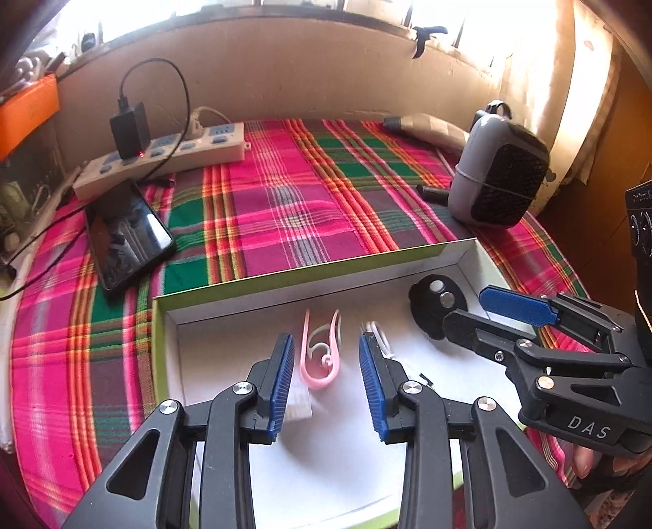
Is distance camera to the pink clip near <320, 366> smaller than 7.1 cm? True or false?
False

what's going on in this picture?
black gripper jaws with blue pads are held over an open box with a few small items in it, on a table with a bright plaid cloth.

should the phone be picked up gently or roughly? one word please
gently

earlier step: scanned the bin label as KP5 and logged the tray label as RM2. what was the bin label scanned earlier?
the bin label was KP5.

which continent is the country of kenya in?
kenya is in africa.

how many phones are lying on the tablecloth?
just one

